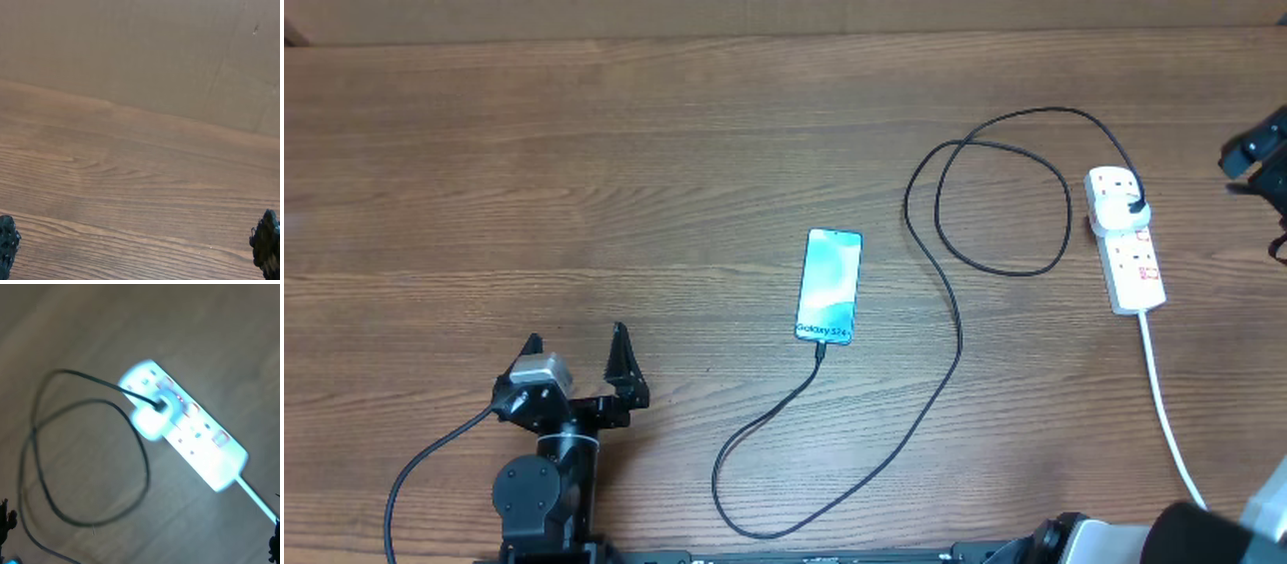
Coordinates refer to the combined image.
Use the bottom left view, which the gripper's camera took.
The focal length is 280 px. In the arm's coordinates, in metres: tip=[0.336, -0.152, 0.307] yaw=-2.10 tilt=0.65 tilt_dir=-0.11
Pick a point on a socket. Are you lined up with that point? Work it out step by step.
Socket: pixel (193, 431)
Where the gripper would land if lowered straight down: (210, 472)
Offset right in the image ≈ -0.021 m
Offset up in the image ≈ 0.054 m
Image right, in the arm's axes = (cos(yaw), sin(yaw)) = (cos(-2.10), sin(-2.10)) = (-0.505, -0.863)
Image up, in the arm's axes = (-sin(yaw), cos(yaw)) = (0.863, -0.505)
Move = offset right × image right + offset up × image up = -0.021 × (-0.505, -0.863) + 0.054 × (0.863, -0.505) = (0.057, -0.009) m
Goal = tip + move = (0.336, -0.152) + (0.057, -0.009) = (0.393, -0.161) m
Length of the move = √(0.057² + (-0.009)²) = 0.058 m
Lined up (within 0.02 m)? 0.058 ≥ 0.02, so no
